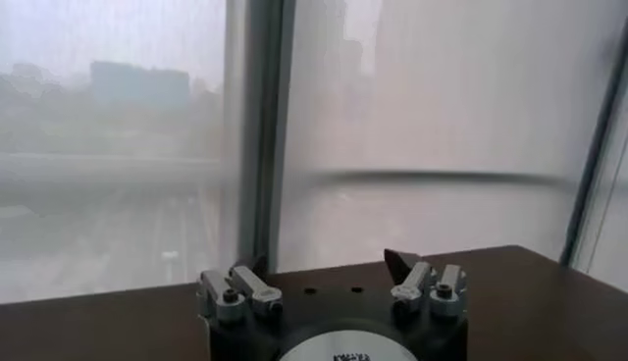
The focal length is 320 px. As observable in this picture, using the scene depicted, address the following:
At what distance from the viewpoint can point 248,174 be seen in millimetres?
643

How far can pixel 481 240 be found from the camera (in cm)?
91.3

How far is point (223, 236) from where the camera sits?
0.672 metres

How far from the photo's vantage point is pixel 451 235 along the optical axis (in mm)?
876

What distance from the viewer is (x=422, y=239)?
2.780 feet
